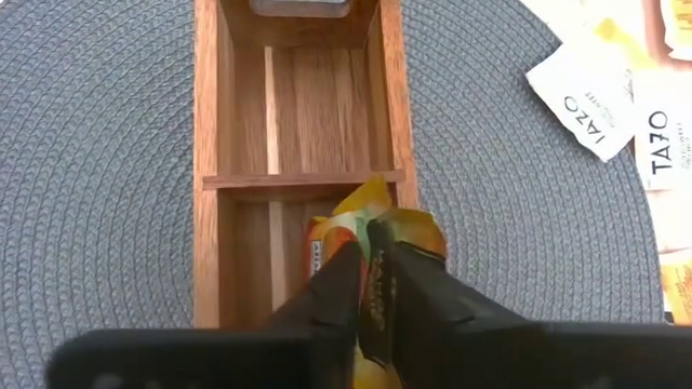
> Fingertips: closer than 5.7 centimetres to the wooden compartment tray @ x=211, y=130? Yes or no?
No.
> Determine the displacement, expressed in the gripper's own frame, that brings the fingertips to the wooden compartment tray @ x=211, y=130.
5.7 centimetres to the left, 3.5 centimetres up and 2.8 centimetres forward.
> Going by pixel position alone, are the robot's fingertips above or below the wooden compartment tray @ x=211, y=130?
Below.
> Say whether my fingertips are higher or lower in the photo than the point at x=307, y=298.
Higher.
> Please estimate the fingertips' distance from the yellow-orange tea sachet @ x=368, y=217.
1.3 centimetres.
